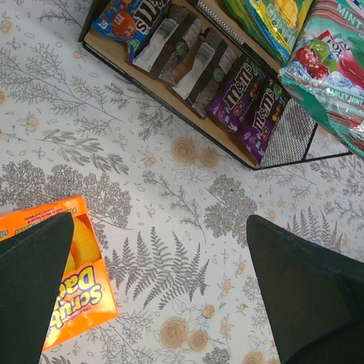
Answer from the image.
How far is the teal bag at pixel column 346, row 72 from where the fingertips are?

Distance is 0.220m.

What distance lies between the packets at pixel column 217, row 72 and the tips of the gripper?

About 0.307m straight-line.

